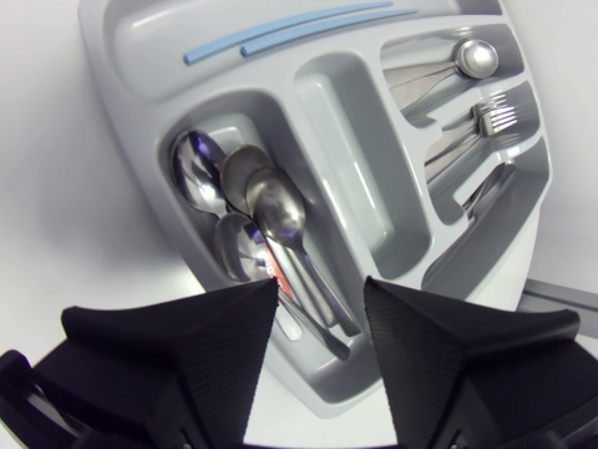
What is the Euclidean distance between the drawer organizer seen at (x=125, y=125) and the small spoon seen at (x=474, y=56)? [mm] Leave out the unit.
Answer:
290
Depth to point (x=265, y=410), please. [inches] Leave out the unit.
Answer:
6.8
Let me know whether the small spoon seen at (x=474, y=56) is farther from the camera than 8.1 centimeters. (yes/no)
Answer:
yes
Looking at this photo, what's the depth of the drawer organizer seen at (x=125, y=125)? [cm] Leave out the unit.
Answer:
9.4
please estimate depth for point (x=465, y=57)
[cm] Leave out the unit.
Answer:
20.1
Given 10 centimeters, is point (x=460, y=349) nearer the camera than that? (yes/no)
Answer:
yes
